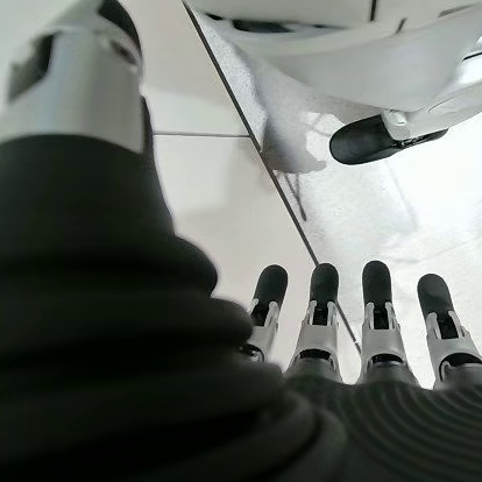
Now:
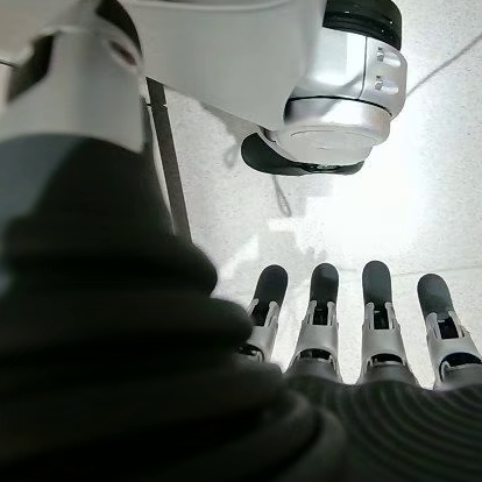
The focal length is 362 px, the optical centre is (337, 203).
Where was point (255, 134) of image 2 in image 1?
[337, 131]
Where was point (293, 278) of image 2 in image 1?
[411, 254]
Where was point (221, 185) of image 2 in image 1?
[322, 187]
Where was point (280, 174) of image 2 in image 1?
[370, 160]
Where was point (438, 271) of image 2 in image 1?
out of view
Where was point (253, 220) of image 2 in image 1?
[357, 212]
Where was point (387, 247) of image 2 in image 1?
out of view
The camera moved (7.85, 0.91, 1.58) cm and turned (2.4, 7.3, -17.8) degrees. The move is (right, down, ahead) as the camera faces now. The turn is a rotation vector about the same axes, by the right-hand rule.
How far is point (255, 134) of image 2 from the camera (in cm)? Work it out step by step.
Match in image 1: (337, 131)
Lens distortion: small
With the camera's turn undone = (337, 131) rotated by (-2.4, -7.3, 17.8) degrees = (311, 142)
Disparity in x = 311 − 255 = 56 px
Pixels from centre = 311 − 337 = -26 px
Depth = (focal length × move right − pixels from centre × move ahead) ÷ disparity = (362 × 7.85 − (-26) × 1.58) ÷ 56 = (2841.7 − (-41.08)) ÷ 56 = 2882.78 ÷ 56 = 51.5 cm
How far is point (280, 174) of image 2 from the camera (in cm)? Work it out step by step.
Match in image 1: (370, 160)
Lens distortion: small
With the camera's turn undone = (370, 160) rotated by (-2.4, -7.3, 17.8) degrees = (334, 180)
Disparity in x = 334 − 280 = 54 px
Pixels from centre = 334 − 337 = -3 px
Depth = (focal length × move right − pixels from centre × move ahead) ÷ disparity = (362 × 7.85 − (-3) × 1.58) ÷ 54 = (2841.7 − (-4.74)) ÷ 54 = 2846.44 ÷ 54 = 52.7 cm
